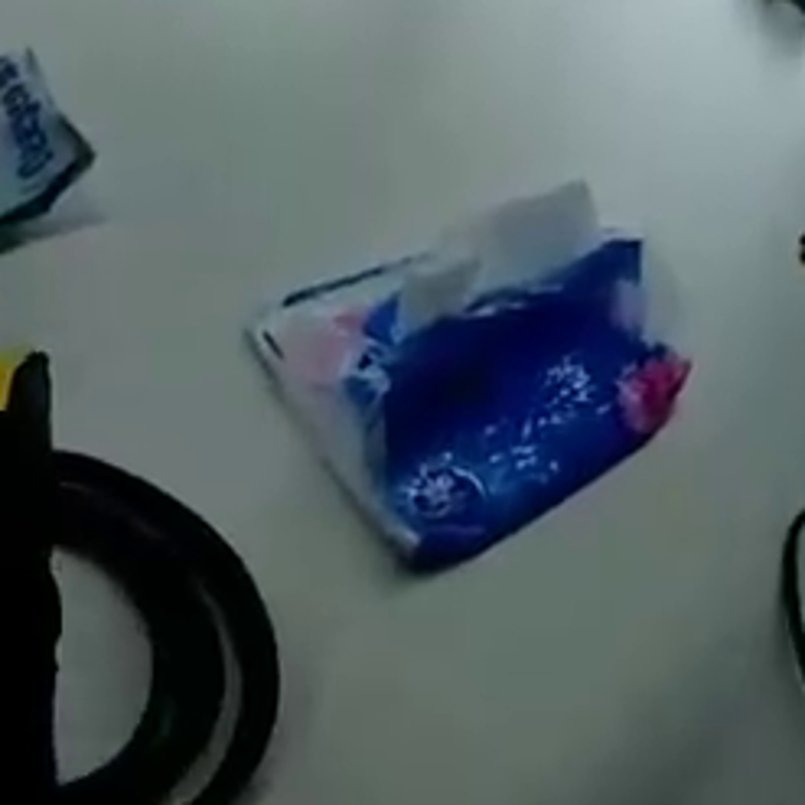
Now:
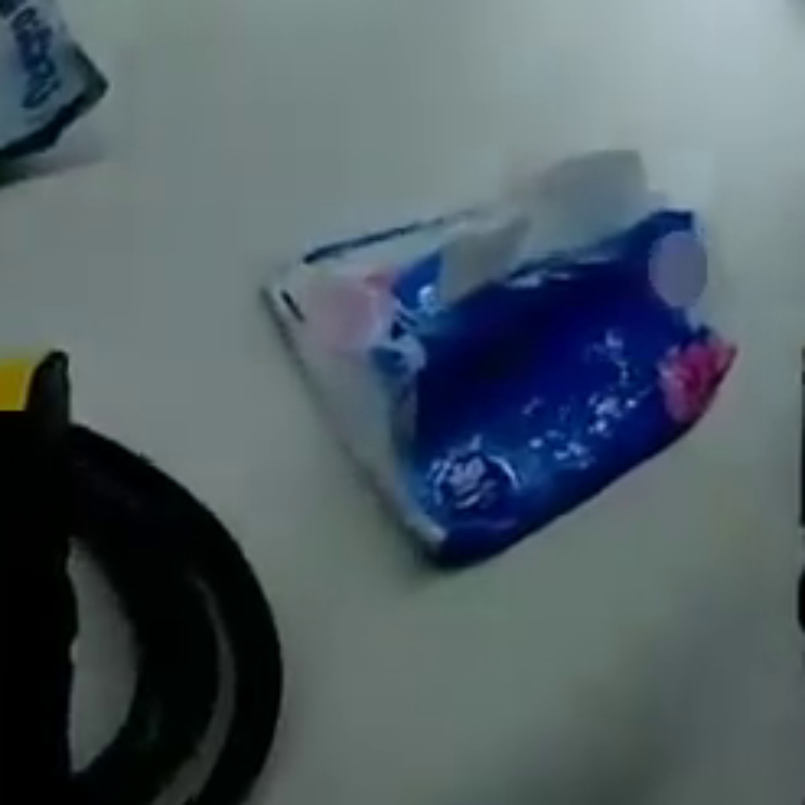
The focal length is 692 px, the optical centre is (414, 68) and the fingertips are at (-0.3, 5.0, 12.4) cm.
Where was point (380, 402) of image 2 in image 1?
[354, 427]
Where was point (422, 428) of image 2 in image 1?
[391, 448]
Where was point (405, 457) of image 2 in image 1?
[379, 475]
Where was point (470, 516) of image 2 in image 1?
[442, 524]
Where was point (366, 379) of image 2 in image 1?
[341, 407]
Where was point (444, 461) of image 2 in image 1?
[416, 477]
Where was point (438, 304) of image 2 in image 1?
[401, 337]
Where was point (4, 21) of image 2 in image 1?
out of view
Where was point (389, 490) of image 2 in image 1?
[368, 505]
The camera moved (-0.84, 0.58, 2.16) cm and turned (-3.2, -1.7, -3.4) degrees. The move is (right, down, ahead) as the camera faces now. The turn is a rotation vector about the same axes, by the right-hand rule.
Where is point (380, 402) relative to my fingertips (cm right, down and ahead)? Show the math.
Same point in image 1: (354, 427)
Lens distortion: too large to triangulate
Depth: about 15.4 cm
Right of the camera: about -0.8 cm
Down from the camera: about 8.1 cm
From the fingertips = (right, down, depth) - fingertips = (-0.8, 8.1, 15.4) - (-0.3, 5.0, 12.4) = (-0.5, 3.1, 3.0) cm
Between the fingers? no
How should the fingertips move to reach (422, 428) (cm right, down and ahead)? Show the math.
Same point in image 1: (391, 448)
Lens distortion: too large to triangulate
Depth: about 15.8 cm
Right of the camera: about 0.2 cm
Down from the camera: about 9.1 cm
From the fingertips = (right, down, depth) - fingertips = (0.2, 9.1, 15.8) - (-0.3, 5.0, 12.4) = (0.5, 4.1, 3.4) cm
Between the fingers? no
